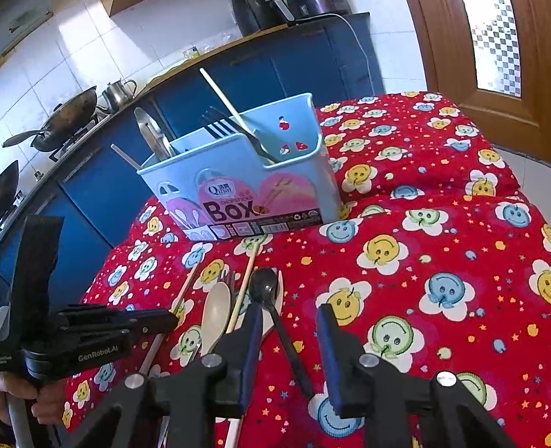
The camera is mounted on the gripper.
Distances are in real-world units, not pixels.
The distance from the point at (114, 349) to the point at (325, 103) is 121.9 centimetres.
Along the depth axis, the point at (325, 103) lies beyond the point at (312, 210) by 87.7 centimetres.
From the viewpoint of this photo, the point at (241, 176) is 22.0 centimetres away.
